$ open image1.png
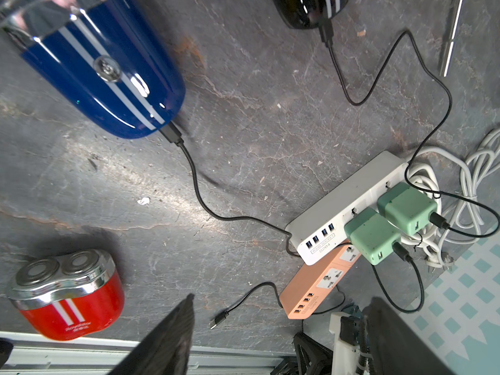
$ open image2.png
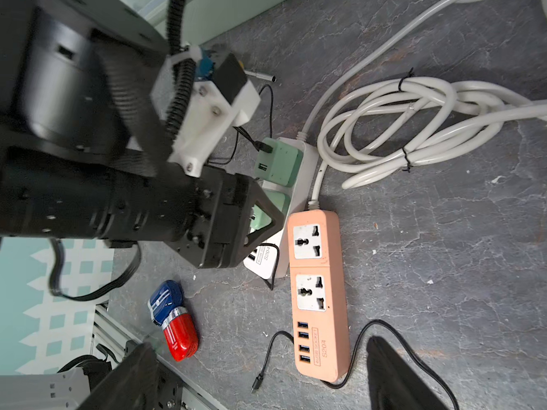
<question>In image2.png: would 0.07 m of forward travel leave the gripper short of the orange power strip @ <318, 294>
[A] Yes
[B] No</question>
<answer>[A] Yes</answer>
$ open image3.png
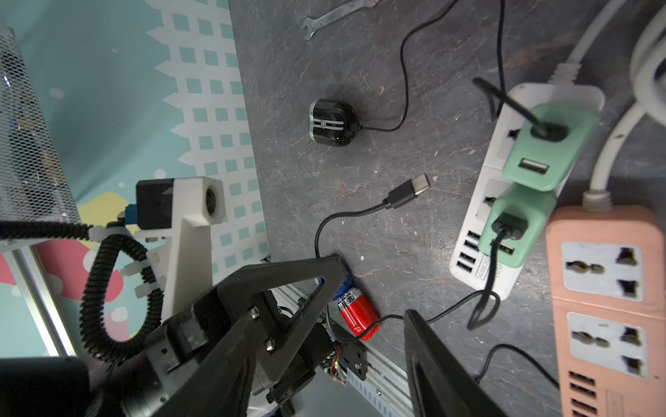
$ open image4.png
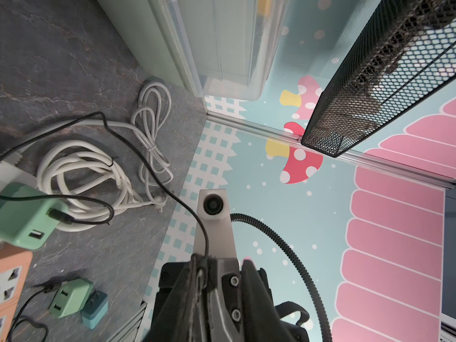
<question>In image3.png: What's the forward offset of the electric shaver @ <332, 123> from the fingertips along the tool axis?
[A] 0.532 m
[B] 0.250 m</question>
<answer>[B] 0.250 m</answer>
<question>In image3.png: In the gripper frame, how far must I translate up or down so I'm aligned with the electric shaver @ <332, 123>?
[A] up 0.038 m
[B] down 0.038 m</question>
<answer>[A] up 0.038 m</answer>
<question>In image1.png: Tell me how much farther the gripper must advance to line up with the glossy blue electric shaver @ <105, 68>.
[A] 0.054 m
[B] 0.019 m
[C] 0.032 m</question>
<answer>[A] 0.054 m</answer>
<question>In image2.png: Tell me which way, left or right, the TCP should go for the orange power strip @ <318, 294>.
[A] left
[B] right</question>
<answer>[B] right</answer>
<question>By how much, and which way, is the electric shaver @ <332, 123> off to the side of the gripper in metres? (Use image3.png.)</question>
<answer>Right 0.003 m</answer>
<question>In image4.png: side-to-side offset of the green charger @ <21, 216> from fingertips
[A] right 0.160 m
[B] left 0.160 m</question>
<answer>[B] left 0.160 m</answer>
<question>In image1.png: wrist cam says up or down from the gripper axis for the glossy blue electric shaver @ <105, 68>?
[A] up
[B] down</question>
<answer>[A] up</answer>
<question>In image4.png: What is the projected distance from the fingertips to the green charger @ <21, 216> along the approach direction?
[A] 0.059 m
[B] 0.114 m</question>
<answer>[A] 0.059 m</answer>
